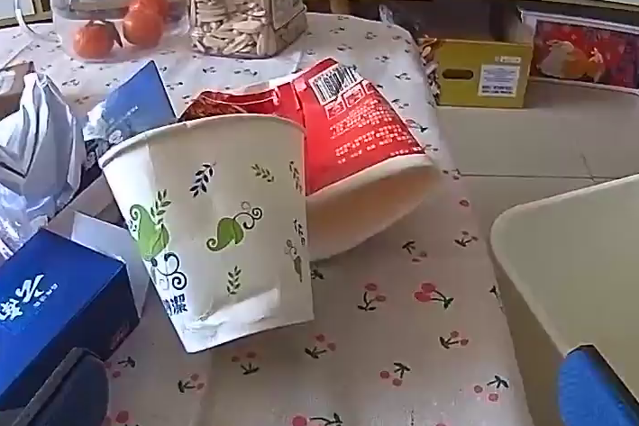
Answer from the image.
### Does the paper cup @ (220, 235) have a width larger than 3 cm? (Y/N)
Y.

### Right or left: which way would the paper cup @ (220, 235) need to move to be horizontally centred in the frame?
Right.

